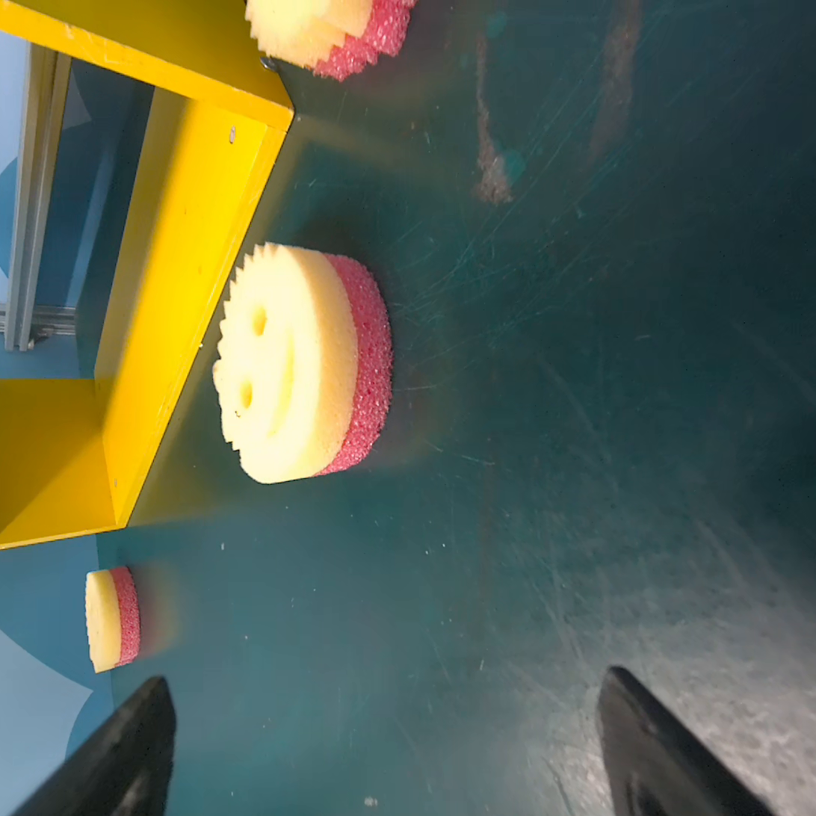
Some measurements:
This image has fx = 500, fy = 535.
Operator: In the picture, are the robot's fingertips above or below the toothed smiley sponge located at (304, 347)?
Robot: The robot's fingertips appear below the toothed smiley sponge located at (304, 347) in the picture.
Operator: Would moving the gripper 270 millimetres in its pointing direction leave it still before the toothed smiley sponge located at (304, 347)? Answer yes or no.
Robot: No.
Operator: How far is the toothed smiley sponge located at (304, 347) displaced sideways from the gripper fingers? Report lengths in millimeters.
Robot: 26 millimetres to the left to line up with the toothed smiley sponge located at (304, 347).
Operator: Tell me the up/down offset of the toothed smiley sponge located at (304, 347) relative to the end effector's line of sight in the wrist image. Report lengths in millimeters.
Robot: Move 18 millimetres up.
